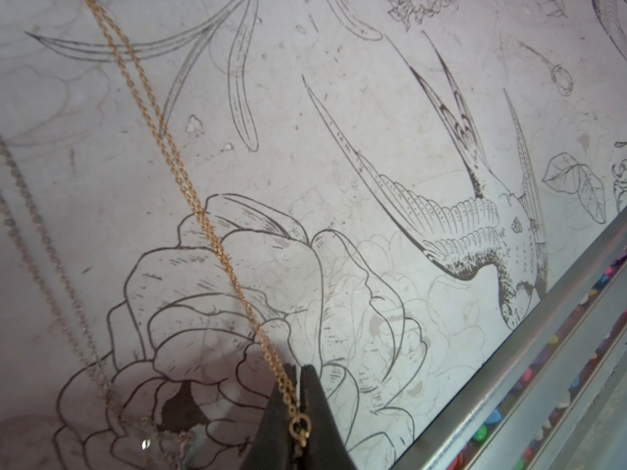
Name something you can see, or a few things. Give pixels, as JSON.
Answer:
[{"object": "gold necklace", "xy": [217, 244]}]

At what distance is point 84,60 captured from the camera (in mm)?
85

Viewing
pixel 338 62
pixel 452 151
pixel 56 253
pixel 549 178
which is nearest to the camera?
pixel 56 253

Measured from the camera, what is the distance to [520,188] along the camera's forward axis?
16.1cm

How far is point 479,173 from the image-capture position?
150 millimetres

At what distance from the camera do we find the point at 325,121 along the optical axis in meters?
0.117

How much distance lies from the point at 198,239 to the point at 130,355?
42 millimetres

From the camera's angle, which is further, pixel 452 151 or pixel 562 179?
pixel 562 179

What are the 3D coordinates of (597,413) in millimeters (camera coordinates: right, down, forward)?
(166, 98, 165)

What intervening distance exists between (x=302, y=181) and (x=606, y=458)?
0.742 ft

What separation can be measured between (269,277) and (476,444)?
130 mm

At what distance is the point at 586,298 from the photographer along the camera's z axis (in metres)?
0.174

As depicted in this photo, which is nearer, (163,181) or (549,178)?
(163,181)

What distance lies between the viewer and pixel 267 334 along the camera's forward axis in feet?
0.333

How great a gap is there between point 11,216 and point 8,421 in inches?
2.22

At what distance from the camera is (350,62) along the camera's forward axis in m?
0.124

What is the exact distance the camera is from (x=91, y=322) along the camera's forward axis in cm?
8.1

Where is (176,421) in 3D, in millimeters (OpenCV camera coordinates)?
(-47, 60, 89)
